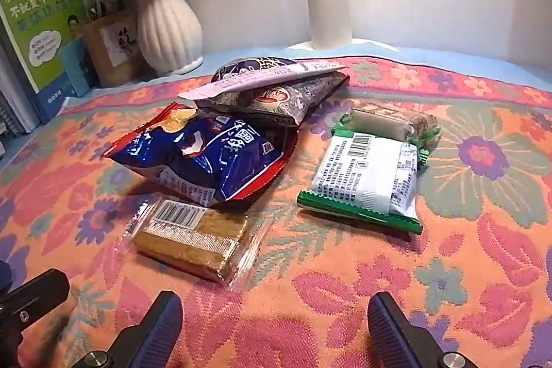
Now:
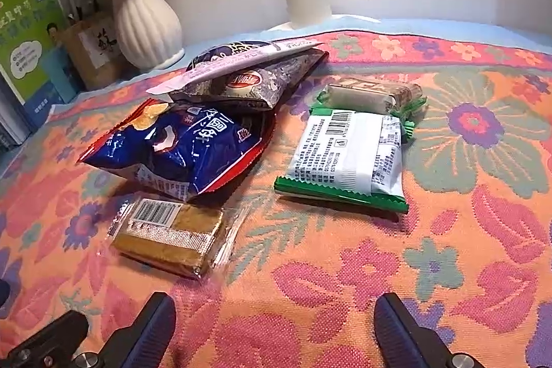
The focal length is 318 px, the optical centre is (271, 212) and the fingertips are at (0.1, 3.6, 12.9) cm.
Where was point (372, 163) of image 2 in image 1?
[391, 185]
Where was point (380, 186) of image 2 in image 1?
[397, 208]
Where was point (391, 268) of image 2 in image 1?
[403, 283]
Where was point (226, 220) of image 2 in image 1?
[249, 227]
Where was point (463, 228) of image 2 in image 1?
[468, 251]
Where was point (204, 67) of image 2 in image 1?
[235, 78]
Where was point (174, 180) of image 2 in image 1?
[198, 184]
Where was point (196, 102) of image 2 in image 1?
[223, 111]
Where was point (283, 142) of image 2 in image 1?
[304, 158]
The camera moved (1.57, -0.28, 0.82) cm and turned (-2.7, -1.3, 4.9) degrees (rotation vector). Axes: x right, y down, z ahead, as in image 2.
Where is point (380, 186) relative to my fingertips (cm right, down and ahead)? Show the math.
In image 1: (397, 208)
Lens distortion: too large to triangulate
Depth ≈ 14.1 cm
Right of the camera ≈ 5.1 cm
Down from the camera ≈ -1.2 cm
From the fingertips = (right, down, depth) - fingertips = (5.1, -1.2, 14.1) - (0.1, 3.6, 12.9) = (5.0, -4.8, 1.2) cm
Between the fingers? no
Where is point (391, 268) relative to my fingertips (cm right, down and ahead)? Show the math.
In image 1: (403, 283)
Lens distortion: too large to triangulate
Depth ≈ 12.9 cm
Right of the camera ≈ 5.2 cm
Down from the camera ≈ 2.4 cm
From the fingertips = (right, down, depth) - fingertips = (5.2, 2.4, 12.9) - (0.1, 3.6, 12.9) = (5.1, -1.2, 0.0) cm
Between the fingers? no
